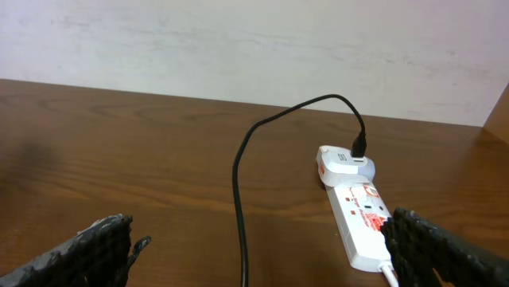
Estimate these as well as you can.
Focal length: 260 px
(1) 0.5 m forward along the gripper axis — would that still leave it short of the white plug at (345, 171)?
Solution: nope
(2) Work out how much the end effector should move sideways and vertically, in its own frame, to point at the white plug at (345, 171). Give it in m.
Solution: 0.121 m right; 0.105 m down
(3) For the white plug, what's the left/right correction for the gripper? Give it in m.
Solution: 0.121 m right
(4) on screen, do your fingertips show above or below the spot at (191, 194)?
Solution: below
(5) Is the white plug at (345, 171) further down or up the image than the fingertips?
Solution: up
